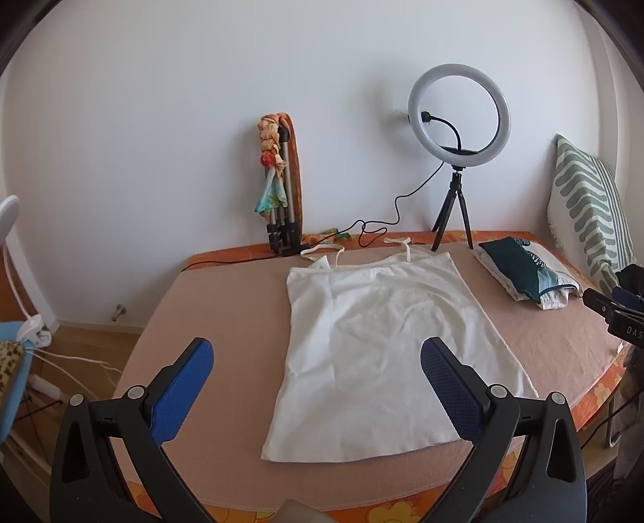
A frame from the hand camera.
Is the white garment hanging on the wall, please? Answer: No, it's lying flat.
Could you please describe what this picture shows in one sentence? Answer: A white strappy top is spread out on a table with a pinkish cover, with a ring light on a tripod, a folded dark teal and white cloth and a scarf-draped stand behind it, while two black gripper jaws with blue pads reach in from the front.
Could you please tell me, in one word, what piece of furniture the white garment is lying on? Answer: Table
What's the depth to point (294,395), in inches? Tell me briefly. Answer: Point (294,395) is at a depth of 10.4 inches.
Tell me if the white camisole at pixel (378,342) is beyond 7 inches from the camera. Answer: Yes.
If I drew a straight line from the white camisole at pixel (378,342) to point (227,242), how long would it be, in inches? Use a full sentence. Answer: distance from the white camisole at pixel (378,342) to point (227,242) is roughly 19.7 inches
